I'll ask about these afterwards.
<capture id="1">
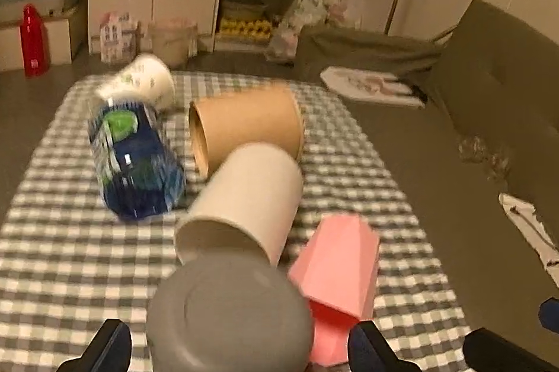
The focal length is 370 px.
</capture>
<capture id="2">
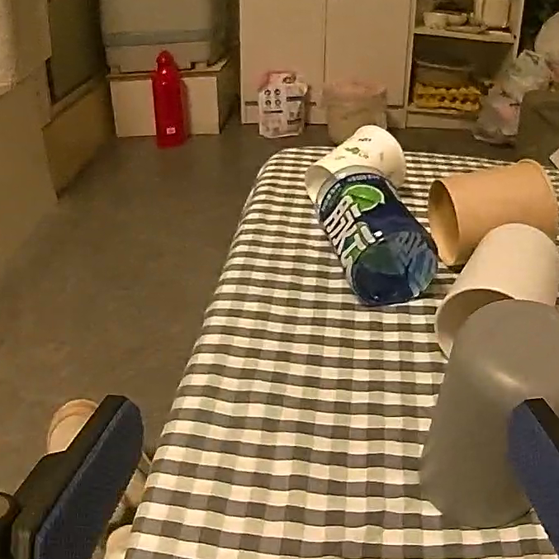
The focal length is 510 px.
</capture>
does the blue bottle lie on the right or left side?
Right.

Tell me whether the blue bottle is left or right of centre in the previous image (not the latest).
Left.

